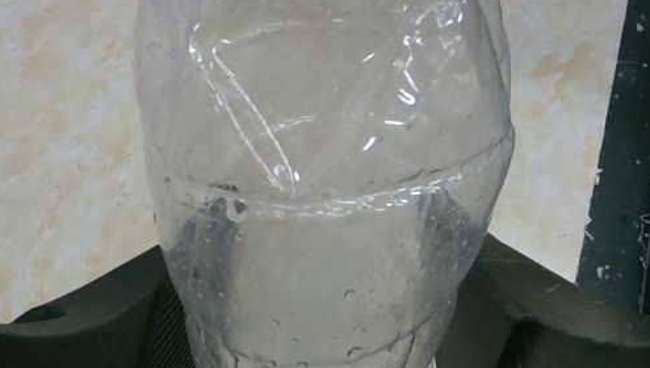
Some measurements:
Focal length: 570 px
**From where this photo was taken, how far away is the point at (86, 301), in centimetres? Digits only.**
8.2

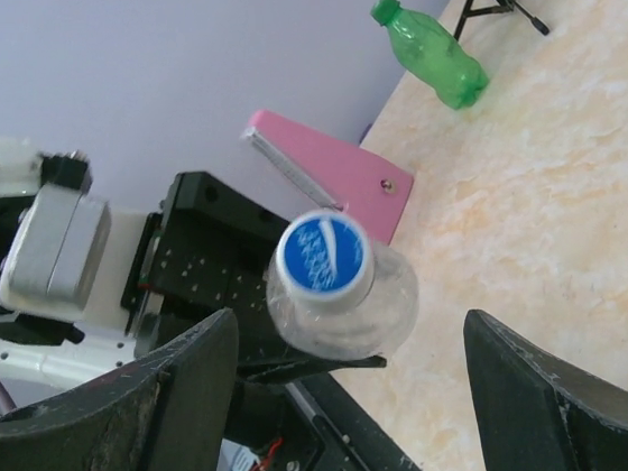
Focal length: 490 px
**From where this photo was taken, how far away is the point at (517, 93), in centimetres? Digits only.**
51.1

